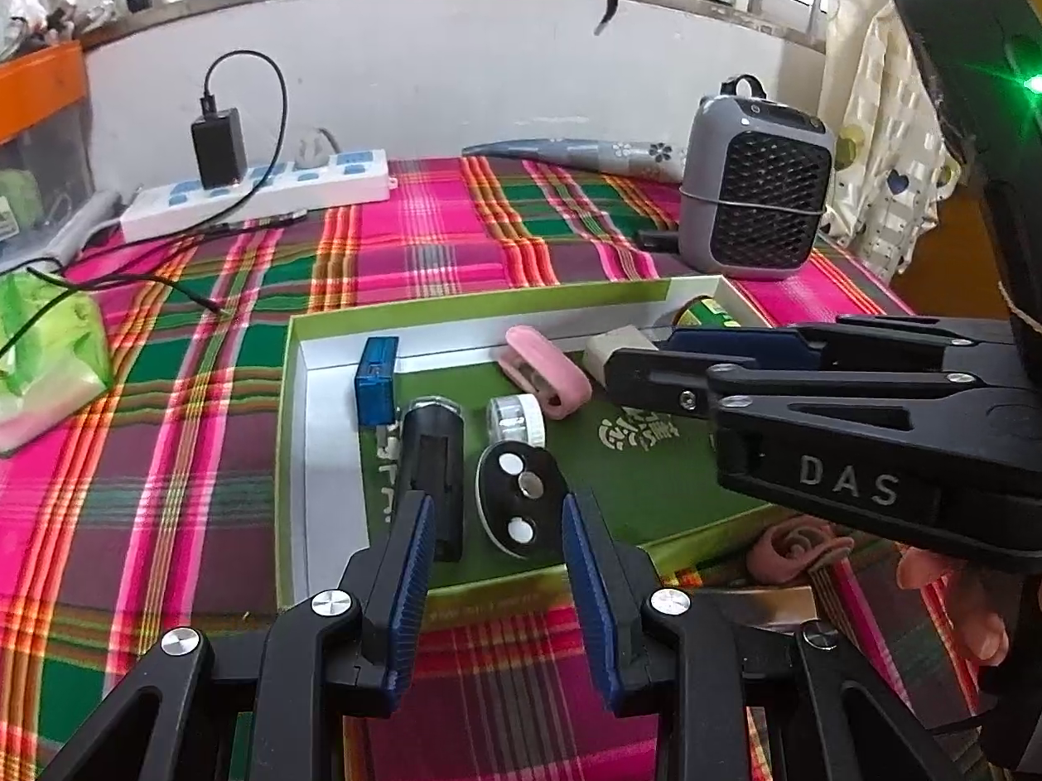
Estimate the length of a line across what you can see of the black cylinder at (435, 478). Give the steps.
Real size ≈ 2.5 cm
Edge pixels: (396, 478), (464, 479)
Apparent size = √((464 − 396)² + (479 − 478)²) = 68 px
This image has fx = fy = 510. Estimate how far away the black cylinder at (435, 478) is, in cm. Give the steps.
Depth = focal length × real size / apparent size = 510 × 2.5 / 68 = 18.8 cm
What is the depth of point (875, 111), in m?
0.48
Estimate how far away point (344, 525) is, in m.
0.19
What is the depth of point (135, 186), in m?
0.52
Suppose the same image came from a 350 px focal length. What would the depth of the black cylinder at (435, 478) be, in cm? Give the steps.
Depth = focal length × real size / apparent size = 350 × 2.5 / 68 = 12.9 cm
